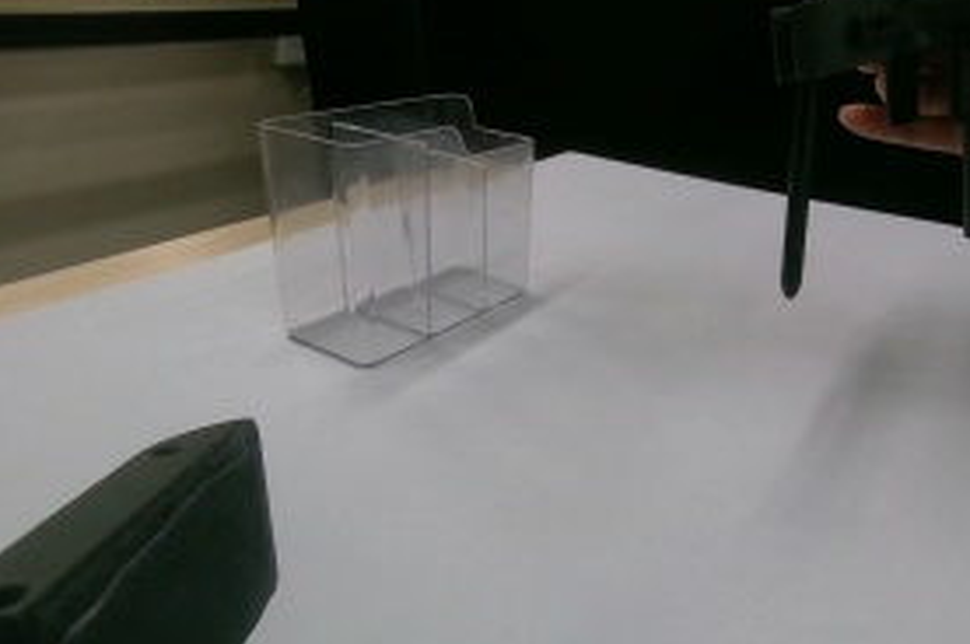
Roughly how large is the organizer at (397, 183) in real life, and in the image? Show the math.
True size ≈ 13.1 cm
Opposite edges: (273, 247), (530, 213)
Size in pixels = √((530 - 273)² + (247 - 213)²) = 259 px
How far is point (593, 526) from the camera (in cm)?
26.2
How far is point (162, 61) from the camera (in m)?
1.476
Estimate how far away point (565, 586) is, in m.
0.236
